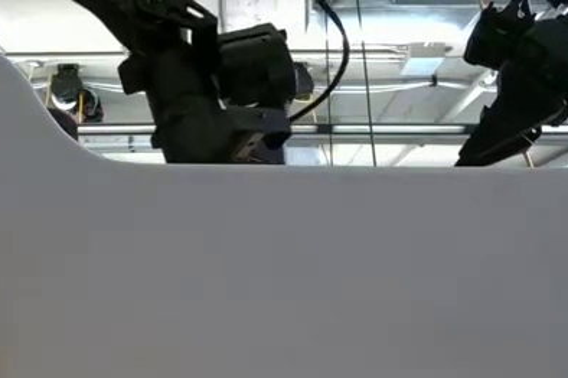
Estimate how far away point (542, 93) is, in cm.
36.5
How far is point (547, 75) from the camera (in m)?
0.364
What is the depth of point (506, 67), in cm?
37.6
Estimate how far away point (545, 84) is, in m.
0.366
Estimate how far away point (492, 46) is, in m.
0.426
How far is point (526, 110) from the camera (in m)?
0.385
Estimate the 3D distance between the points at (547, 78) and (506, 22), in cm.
6.8
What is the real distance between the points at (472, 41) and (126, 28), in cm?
31.9
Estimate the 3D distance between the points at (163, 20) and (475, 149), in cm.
29.1
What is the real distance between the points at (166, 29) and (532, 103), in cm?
31.3
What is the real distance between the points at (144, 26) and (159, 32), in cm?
1.3
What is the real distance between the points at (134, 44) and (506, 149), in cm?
36.9
